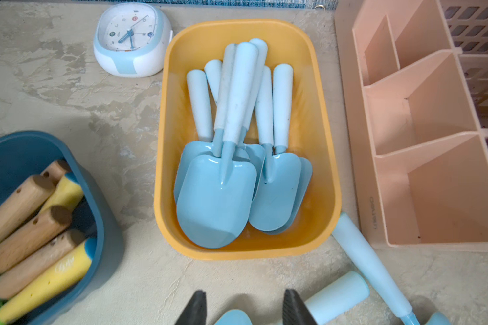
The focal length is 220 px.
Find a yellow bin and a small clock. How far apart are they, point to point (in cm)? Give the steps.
Yellow bin: pixel (199, 43), depth ≈ 26.9 cm
Small clock: pixel (133, 35), depth ≈ 30.1 cm
Gap in the image plane ≈ 10.1 cm
Depth gap = 30.1 − 26.9 = 3.2 cm
Total distance = √(gap in the image plane² + depth gap²) = √(10.1² + 3.2²) = 10.6 cm
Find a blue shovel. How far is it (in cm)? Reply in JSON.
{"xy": [218, 184], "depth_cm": 22.9}
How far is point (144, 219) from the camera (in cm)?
25.9
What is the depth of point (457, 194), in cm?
20.0
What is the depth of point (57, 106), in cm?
30.3
